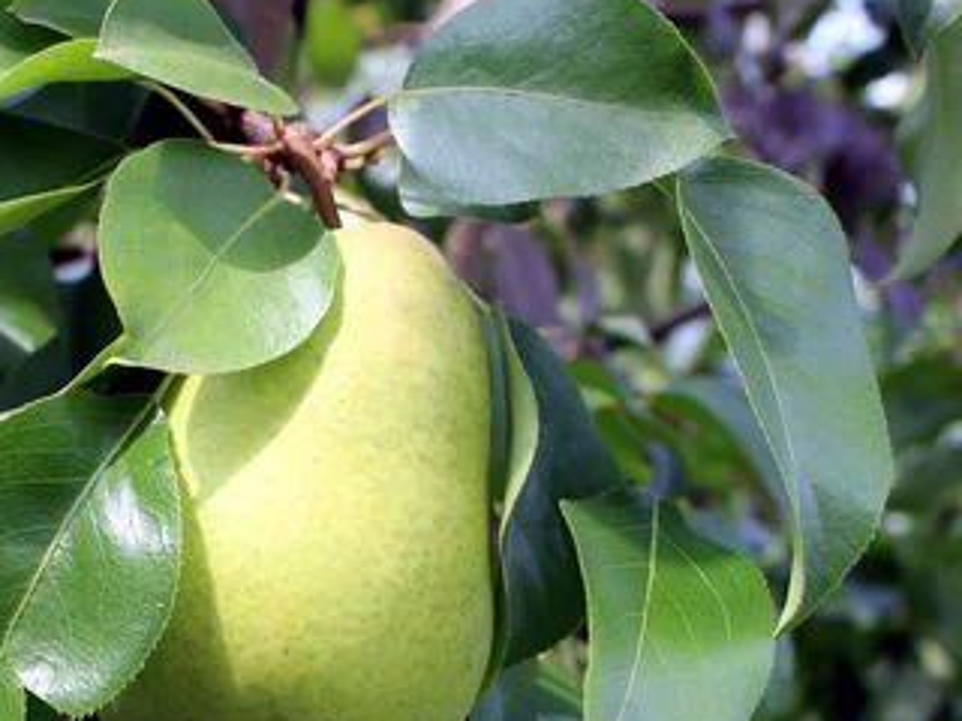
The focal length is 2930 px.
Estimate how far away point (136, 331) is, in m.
0.49
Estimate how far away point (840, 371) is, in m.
0.52
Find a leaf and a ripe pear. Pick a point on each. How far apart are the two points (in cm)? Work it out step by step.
Leaf: at (789, 358), depth ≈ 52.0 cm
Ripe pear: at (329, 545), depth ≈ 50.5 cm
Offset across the image ≈ 8.9 cm
Depth offset = 52.0 - 50.5 = 1.5 cm
Total distance = sqrt(offset across the image^2 + depth offset^2) = sqrt(8.9^2 + 1.5^2) = 9.0 cm
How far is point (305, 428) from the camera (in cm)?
51.4
